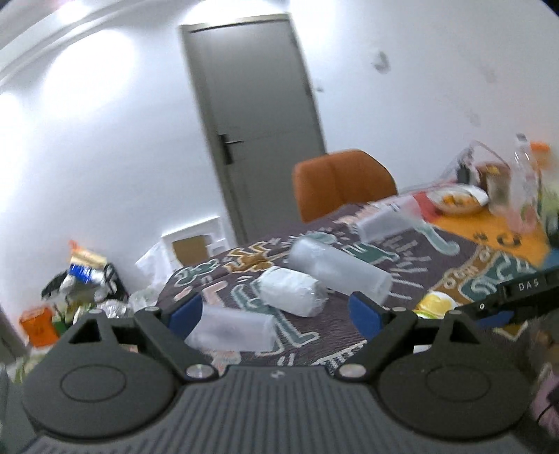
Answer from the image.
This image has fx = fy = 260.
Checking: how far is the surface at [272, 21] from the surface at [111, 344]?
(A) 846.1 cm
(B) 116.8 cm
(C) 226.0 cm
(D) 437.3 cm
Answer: C
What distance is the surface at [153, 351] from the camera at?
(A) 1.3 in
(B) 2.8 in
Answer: B
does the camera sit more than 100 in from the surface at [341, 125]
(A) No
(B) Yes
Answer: A
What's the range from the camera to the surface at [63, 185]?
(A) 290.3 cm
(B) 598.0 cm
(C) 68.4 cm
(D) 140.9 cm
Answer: D
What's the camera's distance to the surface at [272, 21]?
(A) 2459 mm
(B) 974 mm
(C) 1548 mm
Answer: C
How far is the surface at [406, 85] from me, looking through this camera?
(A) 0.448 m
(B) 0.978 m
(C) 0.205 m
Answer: B
